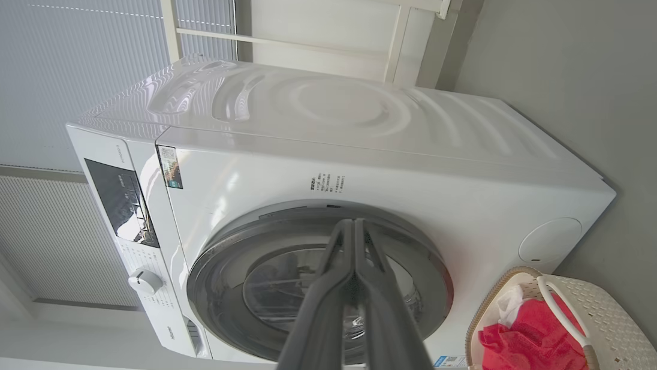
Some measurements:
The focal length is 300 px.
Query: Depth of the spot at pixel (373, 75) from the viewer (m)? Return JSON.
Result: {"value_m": 1.277}
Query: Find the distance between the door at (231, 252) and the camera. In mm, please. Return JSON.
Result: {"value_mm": 459}
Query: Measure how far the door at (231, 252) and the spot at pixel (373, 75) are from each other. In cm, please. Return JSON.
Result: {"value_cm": 105.2}
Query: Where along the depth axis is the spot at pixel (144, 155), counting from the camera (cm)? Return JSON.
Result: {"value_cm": 42.0}
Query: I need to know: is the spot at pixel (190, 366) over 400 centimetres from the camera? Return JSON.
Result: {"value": false}
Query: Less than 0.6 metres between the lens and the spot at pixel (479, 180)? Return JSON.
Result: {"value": true}
